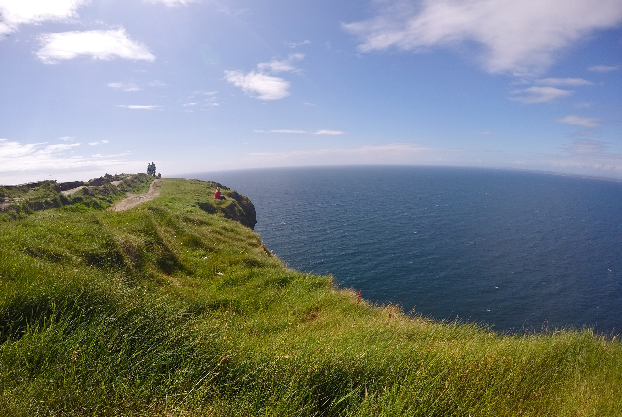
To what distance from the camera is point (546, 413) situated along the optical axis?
13.6 feet

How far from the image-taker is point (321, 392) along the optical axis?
12.8 feet

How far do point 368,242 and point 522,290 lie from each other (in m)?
23.8

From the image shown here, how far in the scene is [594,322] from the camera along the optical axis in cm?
3253

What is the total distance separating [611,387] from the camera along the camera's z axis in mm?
4992

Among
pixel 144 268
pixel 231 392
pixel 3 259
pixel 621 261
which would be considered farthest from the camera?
pixel 621 261

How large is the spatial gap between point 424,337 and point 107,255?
10337 mm

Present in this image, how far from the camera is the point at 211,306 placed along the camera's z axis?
8.23 m

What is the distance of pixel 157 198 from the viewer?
109ft

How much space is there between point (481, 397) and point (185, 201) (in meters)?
36.1

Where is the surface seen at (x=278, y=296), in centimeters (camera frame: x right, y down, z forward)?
(-118, 324, 1012)

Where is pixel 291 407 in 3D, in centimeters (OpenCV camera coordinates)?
(-23, 239, 332)

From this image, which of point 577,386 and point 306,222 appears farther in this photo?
point 306,222

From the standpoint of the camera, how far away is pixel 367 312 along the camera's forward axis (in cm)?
984

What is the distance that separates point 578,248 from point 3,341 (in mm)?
79432

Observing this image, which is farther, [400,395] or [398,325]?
[398,325]

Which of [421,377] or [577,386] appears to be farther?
[577,386]

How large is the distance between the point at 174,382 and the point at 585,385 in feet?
22.6

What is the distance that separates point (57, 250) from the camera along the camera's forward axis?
27.7 feet

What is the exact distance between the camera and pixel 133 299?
5051mm

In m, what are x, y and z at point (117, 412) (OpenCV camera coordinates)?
(-2.07, 2.18, 2.94)

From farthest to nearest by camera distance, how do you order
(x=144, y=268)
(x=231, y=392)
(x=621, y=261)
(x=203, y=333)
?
(x=621, y=261), (x=144, y=268), (x=203, y=333), (x=231, y=392)

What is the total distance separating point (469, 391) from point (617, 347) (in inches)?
258
